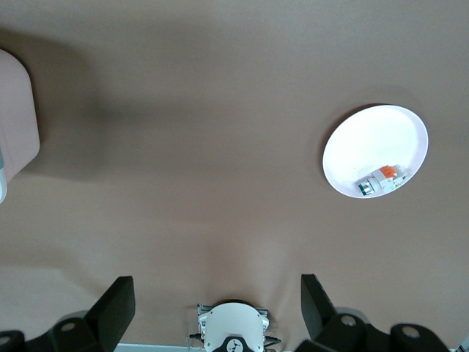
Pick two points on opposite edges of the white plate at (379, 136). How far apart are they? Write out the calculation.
Physical size: about 18.6 cm
Edges: (324, 172), (425, 130)
Size in the image = sqrt((425 - 324)^2 + (172 - 130)^2) = 109 px
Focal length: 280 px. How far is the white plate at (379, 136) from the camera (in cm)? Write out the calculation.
Distance = focal length * physical size / size in the image = 280 * 18.6 / 109 = 47.8 cm
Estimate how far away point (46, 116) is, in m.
0.497
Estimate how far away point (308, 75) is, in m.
0.460
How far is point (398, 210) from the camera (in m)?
0.594
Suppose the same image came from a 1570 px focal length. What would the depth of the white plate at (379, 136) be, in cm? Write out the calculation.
Distance = focal length * physical size / size in the image = 1570 * 18.6 / 109 = 267.9 cm
